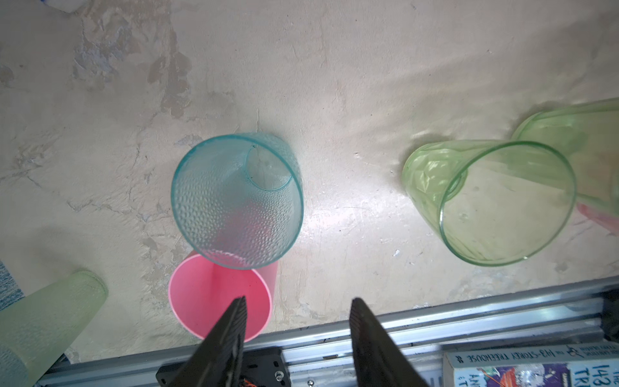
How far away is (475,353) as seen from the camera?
0.915ft

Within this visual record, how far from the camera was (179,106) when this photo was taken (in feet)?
0.735

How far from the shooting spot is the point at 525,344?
27.9 cm

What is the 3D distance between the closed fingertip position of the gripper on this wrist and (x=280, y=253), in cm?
4.4

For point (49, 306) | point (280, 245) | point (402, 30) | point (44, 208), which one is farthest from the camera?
point (44, 208)

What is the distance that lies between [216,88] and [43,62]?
0.179 m

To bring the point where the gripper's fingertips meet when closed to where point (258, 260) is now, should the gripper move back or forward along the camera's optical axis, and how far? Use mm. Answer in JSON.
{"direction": "forward", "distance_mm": 47}

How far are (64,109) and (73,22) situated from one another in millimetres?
82

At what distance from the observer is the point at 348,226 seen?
251mm

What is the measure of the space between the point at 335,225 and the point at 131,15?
283mm

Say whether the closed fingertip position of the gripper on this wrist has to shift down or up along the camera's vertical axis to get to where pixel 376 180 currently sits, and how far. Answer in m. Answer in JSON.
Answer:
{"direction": "up", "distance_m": 0.058}

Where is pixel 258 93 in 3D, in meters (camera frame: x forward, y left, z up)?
(0.217, 0.039, 0.087)

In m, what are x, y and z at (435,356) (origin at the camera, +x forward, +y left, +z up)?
(0.296, -0.191, -0.218)

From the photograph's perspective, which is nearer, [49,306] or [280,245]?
[280,245]

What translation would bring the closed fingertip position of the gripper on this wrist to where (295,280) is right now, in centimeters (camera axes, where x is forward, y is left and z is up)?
(18.2, 0.1, -6.0)

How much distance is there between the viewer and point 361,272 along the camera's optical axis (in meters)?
0.267

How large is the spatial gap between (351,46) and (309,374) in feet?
1.315

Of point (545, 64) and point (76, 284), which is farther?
point (76, 284)

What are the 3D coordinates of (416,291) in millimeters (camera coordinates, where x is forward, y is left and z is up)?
(271, -149, -122)

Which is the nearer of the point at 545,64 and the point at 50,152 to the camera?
the point at 545,64

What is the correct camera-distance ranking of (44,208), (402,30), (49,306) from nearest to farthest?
(402,30) < (49,306) < (44,208)

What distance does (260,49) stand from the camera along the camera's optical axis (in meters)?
0.206

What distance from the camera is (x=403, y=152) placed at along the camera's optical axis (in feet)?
0.739

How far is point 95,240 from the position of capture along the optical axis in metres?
0.275

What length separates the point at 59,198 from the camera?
26.1 cm

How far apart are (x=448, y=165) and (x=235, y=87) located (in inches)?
7.74

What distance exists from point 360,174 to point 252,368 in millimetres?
308
